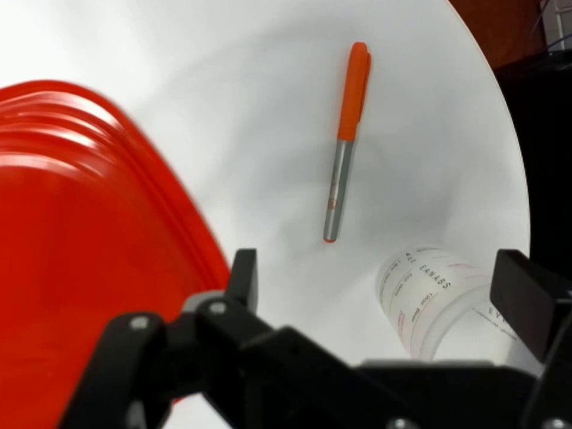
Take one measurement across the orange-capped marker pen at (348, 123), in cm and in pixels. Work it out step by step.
True span ≈ 14.0 cm
Edge pixels: (328, 242), (362, 43)
Span in the image = sqrt((362 - 328)^2 + (242 - 43)^2) = 202 px
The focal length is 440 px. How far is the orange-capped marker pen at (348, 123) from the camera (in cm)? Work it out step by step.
Depth = focal length * true span / span in the image = 440 * 14.0 / 202 = 30.5 cm
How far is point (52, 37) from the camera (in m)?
0.256
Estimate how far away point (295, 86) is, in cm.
29.3
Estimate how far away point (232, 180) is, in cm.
30.1
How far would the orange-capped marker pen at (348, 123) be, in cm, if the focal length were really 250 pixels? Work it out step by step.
Depth = focal length * true span / span in the image = 250 * 14.0 / 202 = 17.3 cm
